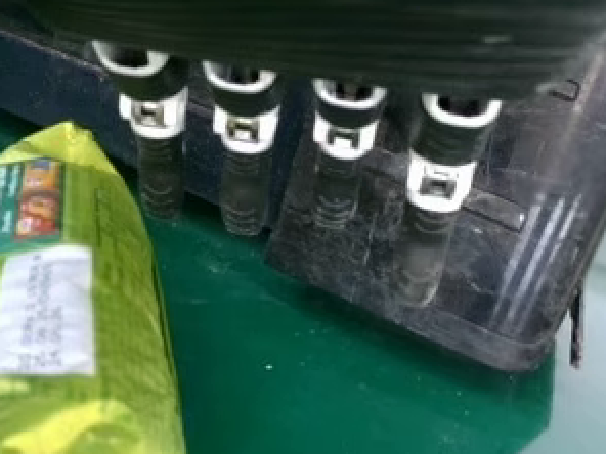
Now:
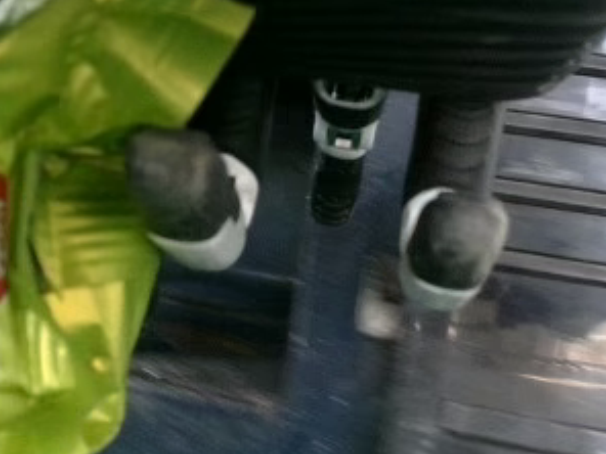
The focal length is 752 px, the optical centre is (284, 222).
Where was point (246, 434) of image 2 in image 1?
[205, 129]
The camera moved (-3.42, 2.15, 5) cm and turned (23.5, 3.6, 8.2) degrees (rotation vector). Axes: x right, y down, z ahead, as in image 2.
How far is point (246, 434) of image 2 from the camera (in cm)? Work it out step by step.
Same point in image 1: (205, 129)
Lens distortion: small
Without the rotation = (205, 129) rotated by (-23.5, -3.6, -8.2) degrees = (162, 460)
Disparity in x = 162 - 246 = -84 px
Pixels from centre = 162 - 284 = -122 px
Depth = (focal length · move right - pixels from centre · move ahead) / disparity = (752 · (-3.42) - (-122) · 5) / (-84) = (-2571.84 - (-610)) / (-84) = -1961.84 / (-84) = 23.4 cm
